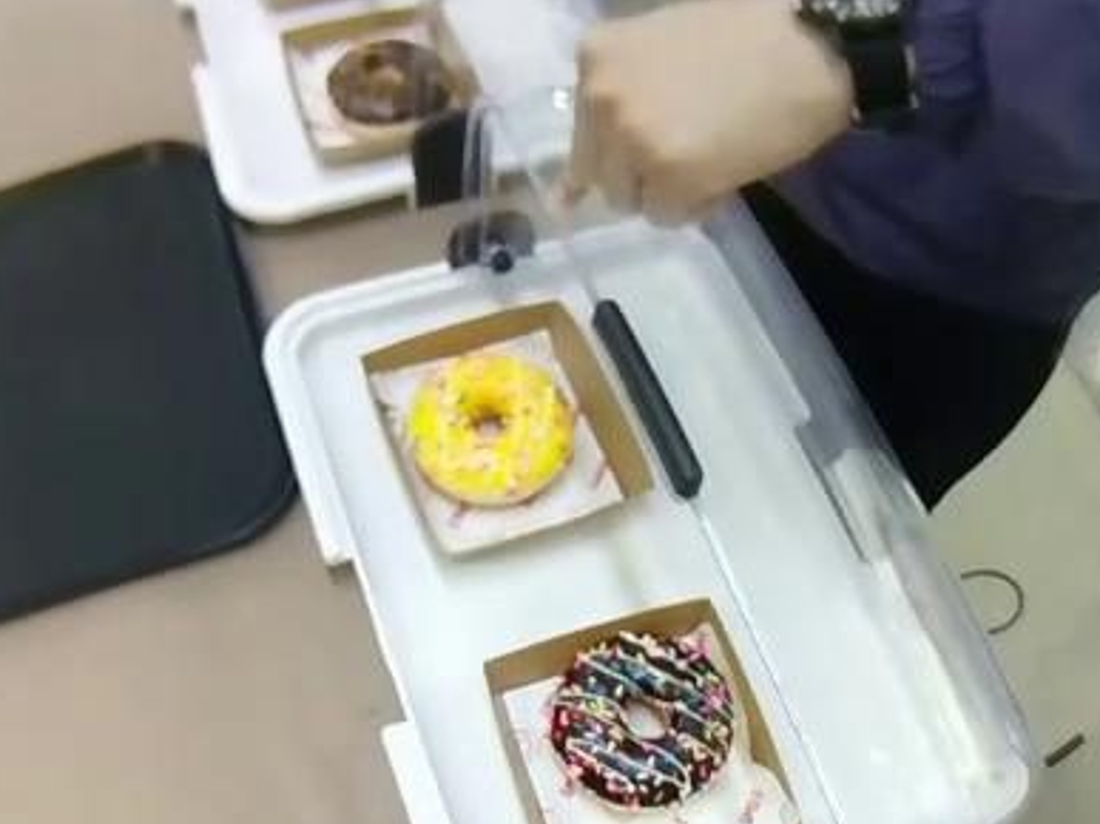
Grasp planning: width of the yellow donut? Use centimetres. No need to be exact.
9
Estimate how far from the lens the white tray at (x=905, y=802) is. Use centimetres. No need to be exact.
53
